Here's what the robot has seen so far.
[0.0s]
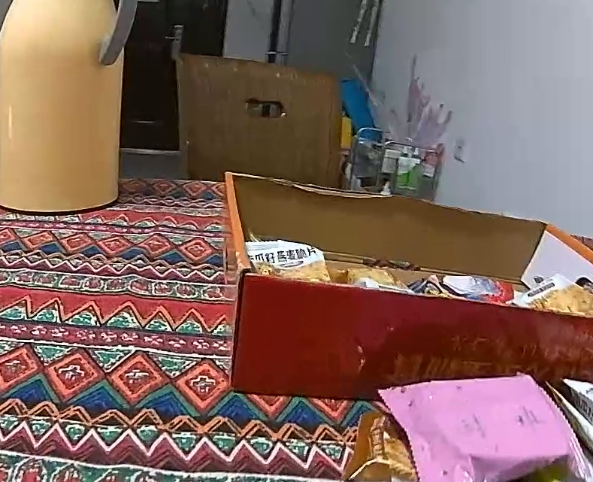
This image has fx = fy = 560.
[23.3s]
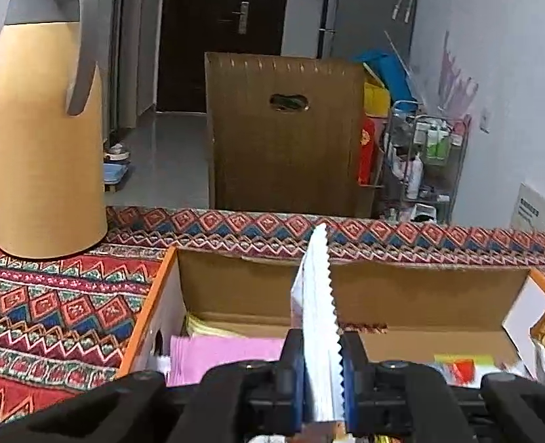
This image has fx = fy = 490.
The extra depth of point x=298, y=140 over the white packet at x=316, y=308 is 98.5 centimeters.
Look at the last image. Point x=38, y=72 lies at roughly 42.3 centimeters from the camera.
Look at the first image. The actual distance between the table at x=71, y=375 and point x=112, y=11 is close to 39.0 centimeters.
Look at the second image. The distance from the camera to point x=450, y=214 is 210.2 centimeters.
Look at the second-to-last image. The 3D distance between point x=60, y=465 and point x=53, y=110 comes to 39.6 centimeters.
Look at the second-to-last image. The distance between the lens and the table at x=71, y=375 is 27.7 centimeters.
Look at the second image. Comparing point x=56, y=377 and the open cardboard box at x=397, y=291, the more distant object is the open cardboard box at x=397, y=291.
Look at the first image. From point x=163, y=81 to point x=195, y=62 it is 367.0 centimeters.
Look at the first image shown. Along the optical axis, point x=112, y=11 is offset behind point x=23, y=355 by 22.5 centimeters.
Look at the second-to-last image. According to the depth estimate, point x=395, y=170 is 210.8 centimeters from the camera.
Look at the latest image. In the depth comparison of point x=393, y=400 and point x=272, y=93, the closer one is point x=393, y=400.
